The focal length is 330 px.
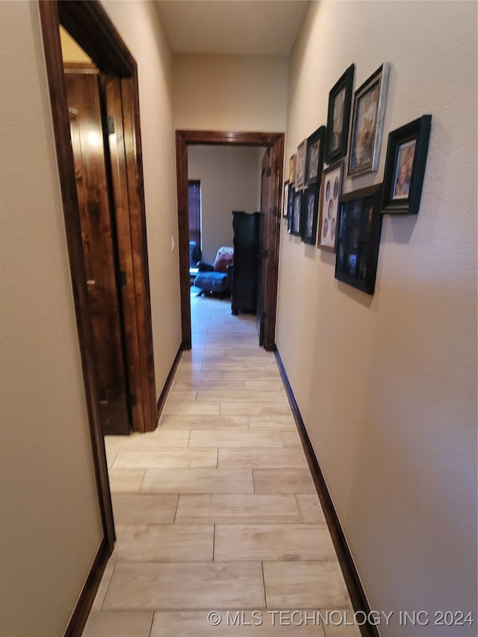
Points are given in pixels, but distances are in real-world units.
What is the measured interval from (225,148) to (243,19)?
3.72 m

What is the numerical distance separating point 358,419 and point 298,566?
672mm

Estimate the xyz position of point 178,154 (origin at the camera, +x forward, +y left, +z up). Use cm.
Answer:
(307, 57, 152)

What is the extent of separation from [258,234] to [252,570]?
3796mm

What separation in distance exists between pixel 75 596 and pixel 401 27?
6.83ft

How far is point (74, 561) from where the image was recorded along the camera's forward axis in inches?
44.0

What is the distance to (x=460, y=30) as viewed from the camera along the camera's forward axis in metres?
0.71

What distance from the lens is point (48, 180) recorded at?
3.00 ft

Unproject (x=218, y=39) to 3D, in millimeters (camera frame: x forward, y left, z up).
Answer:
(2664, 166, 2252)

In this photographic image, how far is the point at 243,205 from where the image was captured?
656 cm

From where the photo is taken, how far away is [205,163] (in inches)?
250

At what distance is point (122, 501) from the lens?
1.66 meters

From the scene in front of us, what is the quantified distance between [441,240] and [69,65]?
6.43ft

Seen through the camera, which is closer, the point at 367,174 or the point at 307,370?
the point at 367,174

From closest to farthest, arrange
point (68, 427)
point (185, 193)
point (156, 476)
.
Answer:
point (68, 427)
point (156, 476)
point (185, 193)

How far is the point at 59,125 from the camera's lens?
942 millimetres

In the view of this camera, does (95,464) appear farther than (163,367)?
No

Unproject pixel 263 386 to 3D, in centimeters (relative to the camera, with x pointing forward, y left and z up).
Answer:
(283, -21, -58)

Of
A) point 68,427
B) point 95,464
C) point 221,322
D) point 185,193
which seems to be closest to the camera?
point 68,427

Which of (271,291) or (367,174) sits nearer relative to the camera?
(367,174)

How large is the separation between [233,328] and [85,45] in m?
3.24

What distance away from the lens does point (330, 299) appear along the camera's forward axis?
162 centimetres

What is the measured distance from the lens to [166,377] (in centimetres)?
271
